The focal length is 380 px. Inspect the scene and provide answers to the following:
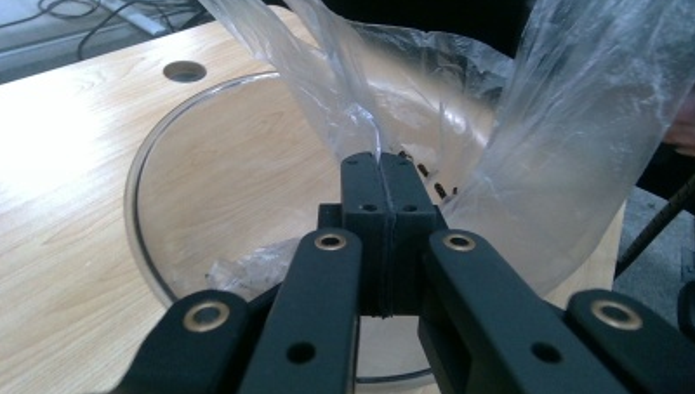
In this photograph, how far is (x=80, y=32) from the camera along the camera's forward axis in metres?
1.522

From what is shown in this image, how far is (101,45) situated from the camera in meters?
1.493

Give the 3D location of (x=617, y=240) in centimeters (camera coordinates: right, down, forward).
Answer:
(28.1, 4.5, 38.7)

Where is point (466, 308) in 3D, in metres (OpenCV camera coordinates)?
(0.019, 0.018, 0.060)

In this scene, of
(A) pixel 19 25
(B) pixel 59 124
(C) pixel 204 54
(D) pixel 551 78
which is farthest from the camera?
(A) pixel 19 25

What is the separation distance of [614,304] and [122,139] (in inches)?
16.03

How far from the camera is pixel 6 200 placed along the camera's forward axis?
29.7cm

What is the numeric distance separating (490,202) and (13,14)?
6.844 ft

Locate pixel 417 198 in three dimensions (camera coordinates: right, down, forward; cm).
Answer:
(1.7, 0.0, 9.4)

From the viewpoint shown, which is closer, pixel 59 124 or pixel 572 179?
pixel 572 179

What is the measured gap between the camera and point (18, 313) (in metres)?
0.245

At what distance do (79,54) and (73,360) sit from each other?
160.8 centimetres

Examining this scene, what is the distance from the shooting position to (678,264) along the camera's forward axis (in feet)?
4.283

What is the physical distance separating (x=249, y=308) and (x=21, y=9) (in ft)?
6.998

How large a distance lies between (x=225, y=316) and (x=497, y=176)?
11.5 centimetres

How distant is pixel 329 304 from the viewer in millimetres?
60

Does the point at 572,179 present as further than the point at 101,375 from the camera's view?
No

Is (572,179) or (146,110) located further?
(146,110)

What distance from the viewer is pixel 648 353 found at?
51 mm

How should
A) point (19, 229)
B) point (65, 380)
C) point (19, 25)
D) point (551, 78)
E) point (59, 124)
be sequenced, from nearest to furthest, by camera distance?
1. point (551, 78)
2. point (65, 380)
3. point (19, 229)
4. point (59, 124)
5. point (19, 25)

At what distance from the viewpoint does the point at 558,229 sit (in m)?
0.143

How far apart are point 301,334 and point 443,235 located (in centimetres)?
4.0

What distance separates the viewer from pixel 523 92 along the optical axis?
140 mm
